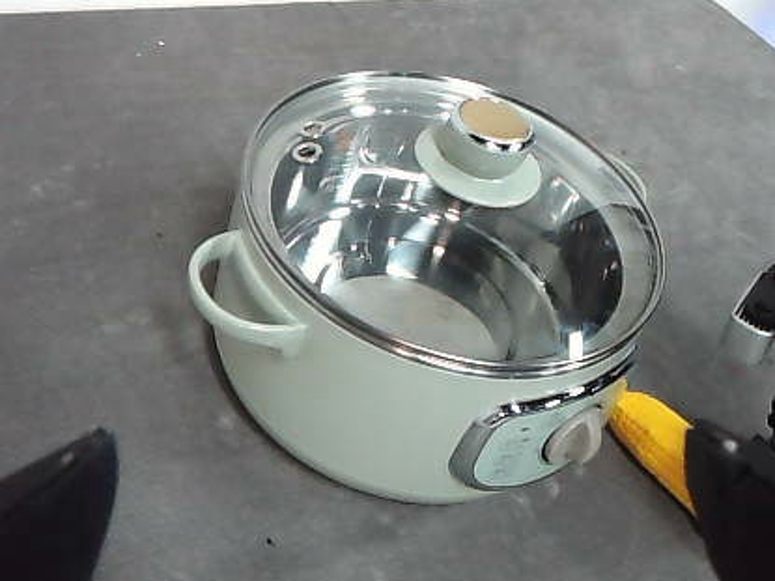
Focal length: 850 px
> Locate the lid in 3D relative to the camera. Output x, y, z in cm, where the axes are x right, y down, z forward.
(9.9, -1.9, 54.1)
